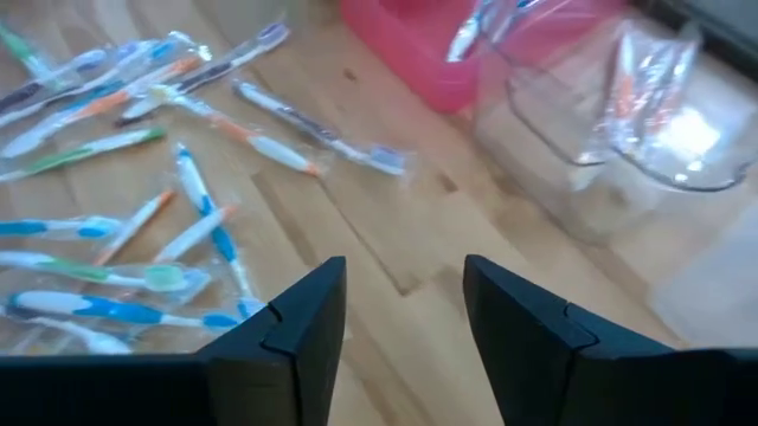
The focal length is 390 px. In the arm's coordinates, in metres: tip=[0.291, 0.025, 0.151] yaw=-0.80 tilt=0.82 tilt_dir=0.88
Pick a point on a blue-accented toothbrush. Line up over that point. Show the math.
Blue-accented toothbrush: pixel (49, 302)
Where the gripper would land: (422, 346)
Error right in the image ~ -0.252 m
Error up in the image ~ 0.027 m
Image right, in the arm's axes = (cos(yaw), sin(yaw)) = (cos(-0.80), sin(-0.80)) = (0.697, -0.717)
Image up, in the arm's axes = (-sin(yaw), cos(yaw)) = (0.717, 0.697)
Move = error right * image right + error up * image up = -0.252 * (0.697, -0.717) + 0.027 * (0.717, 0.697) = (-0.156, 0.200) m
Target = tip + move = (0.291, 0.025) + (-0.156, 0.200) = (0.135, 0.225) m
Distance to move = sqrt((-0.156)**2 + 0.200**2) = 0.254 m
Lined up before the move (within 0.02 m)? 0.254 >= 0.02, so no
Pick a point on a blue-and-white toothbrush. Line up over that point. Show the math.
Blue-and-white toothbrush: pixel (96, 226)
Where the gripper would land: (422, 346)
Error right in the image ~ -0.240 m
Error up in the image ~ 0.086 m
Image right, in the arm's axes = (cos(yaw), sin(yaw)) = (cos(-0.80), sin(-0.80)) = (0.697, -0.717)
Image up, in the arm's axes = (-sin(yaw), cos(yaw)) = (0.717, 0.697)
Move = error right * image right + error up * image up = -0.240 * (0.697, -0.717) + 0.086 * (0.717, 0.697) = (-0.106, 0.232) m
Target = tip + move = (0.291, 0.025) + (-0.106, 0.232) = (0.185, 0.257) m
Distance to move = sqrt((-0.106)**2 + 0.232**2) = 0.255 m
Lined up before the move (within 0.02 m)? 0.255 >= 0.02, so no
